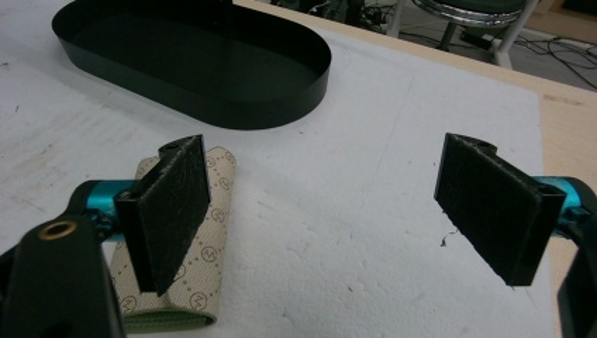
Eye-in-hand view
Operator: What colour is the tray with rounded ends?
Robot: Black
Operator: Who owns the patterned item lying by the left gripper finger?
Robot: The photo can't show who owns it.
Operator: Which lies at a shorter distance from the camera: the tray seen at 282,106 or the point at 90,71? Reply in plain English.
Robot: Comparing the tray seen at 282,106 with the point at 90,71, the nearer to the camera is the tray seen at 282,106.
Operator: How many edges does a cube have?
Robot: A cube has twelve edges.
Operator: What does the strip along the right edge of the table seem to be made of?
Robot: It seems to be made of light wood.
Operator: Compute the norm of the vector from the pouch seen at 214,233 to the tray seen at 282,106. Give it in inches. Reply in plain English.
Robot: Between the pouch seen at 214,233 and the tray seen at 282,106, the distance is 4.8 in.
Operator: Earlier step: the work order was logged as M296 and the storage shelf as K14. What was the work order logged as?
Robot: M296
